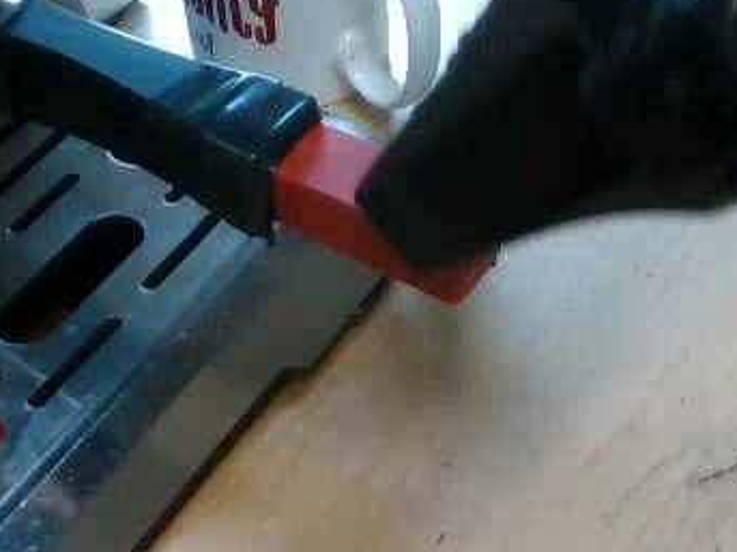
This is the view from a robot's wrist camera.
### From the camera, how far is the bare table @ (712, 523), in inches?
15.3

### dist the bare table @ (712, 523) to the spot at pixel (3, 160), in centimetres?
24.8

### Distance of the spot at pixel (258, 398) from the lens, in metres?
0.430

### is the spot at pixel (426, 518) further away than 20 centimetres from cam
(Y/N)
Y

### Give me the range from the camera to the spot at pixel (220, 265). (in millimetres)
391

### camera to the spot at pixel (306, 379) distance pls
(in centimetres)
43.5

